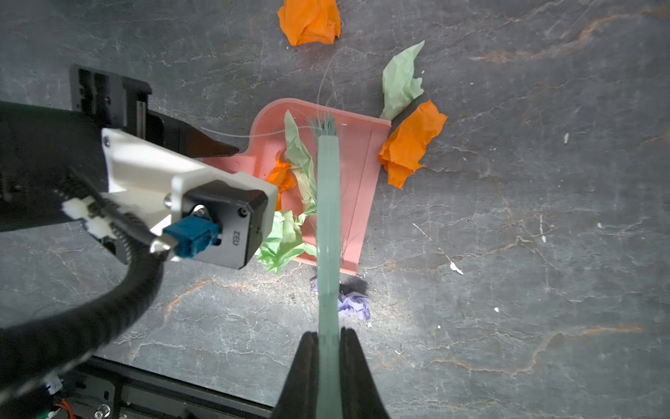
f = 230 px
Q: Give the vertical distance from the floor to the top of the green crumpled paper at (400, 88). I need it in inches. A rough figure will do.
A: 1
